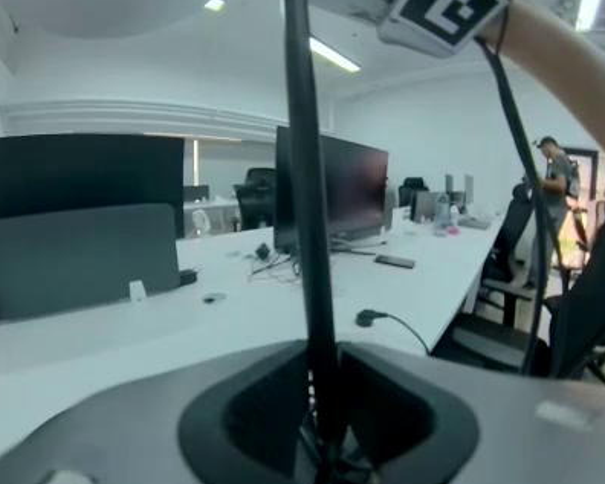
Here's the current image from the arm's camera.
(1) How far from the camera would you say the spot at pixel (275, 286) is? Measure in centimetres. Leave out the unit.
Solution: 70.6
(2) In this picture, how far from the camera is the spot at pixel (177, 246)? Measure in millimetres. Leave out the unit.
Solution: 1108
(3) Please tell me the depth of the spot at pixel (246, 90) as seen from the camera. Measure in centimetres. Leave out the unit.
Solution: 340.6
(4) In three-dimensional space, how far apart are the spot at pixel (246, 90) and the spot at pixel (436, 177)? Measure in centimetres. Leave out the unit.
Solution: 347.1
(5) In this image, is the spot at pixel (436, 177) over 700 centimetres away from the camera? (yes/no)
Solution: No.
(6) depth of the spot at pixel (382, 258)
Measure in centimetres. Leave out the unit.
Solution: 90.2
